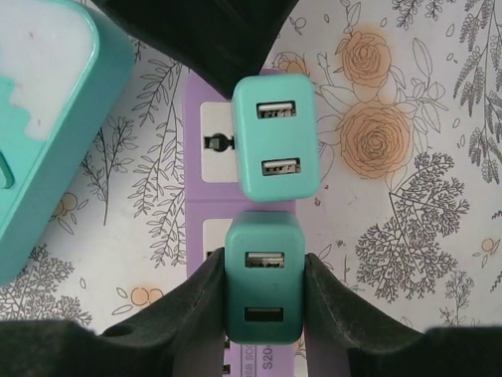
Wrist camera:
Measured across, the teal USB plug at (x=273, y=106) comes to 2.6cm.
The longest measurement of the teal USB plug at (x=273, y=106) is around 3.9cm.
As for the purple socket strip and the teal USB plug at (x=273, y=106), the farther away is the purple socket strip.
